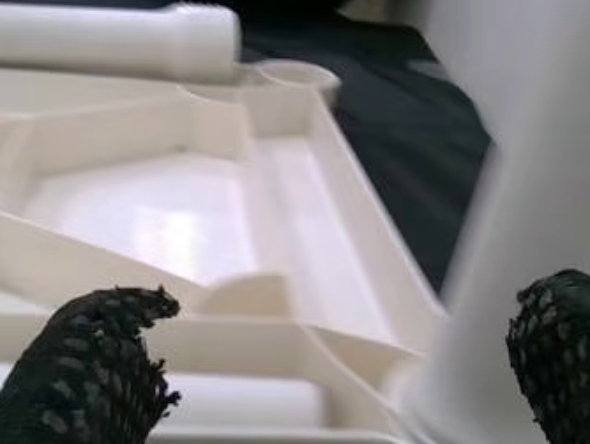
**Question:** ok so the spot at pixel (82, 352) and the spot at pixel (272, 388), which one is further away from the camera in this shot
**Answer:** It's the spot at pixel (272, 388).

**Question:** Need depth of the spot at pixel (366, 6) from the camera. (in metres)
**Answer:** Roughly 0.892 m from the viewpoint.

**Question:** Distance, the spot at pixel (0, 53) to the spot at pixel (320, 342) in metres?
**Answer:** ~0.298 m

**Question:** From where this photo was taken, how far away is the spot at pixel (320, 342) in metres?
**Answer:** 0.231 m from the camera.

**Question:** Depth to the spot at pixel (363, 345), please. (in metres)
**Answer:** Maybe 0.231 m.

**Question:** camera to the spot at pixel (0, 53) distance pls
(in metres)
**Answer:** That's 0.424 m.

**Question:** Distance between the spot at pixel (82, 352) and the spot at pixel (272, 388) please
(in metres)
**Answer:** Straight line: 0.142 m.

